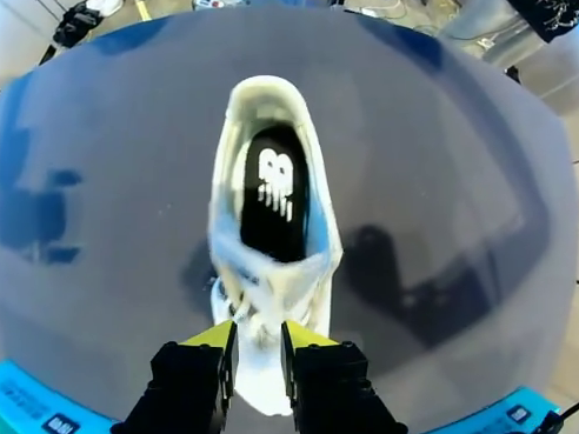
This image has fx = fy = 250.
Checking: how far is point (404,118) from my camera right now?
Approximately 26.4 cm
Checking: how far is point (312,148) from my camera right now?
Approximately 16.0 cm
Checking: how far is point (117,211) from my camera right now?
Approximately 23.6 cm
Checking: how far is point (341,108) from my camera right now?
Approximately 25.9 cm
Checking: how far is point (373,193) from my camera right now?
Approximately 25.4 cm
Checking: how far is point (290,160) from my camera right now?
Approximately 20.2 cm
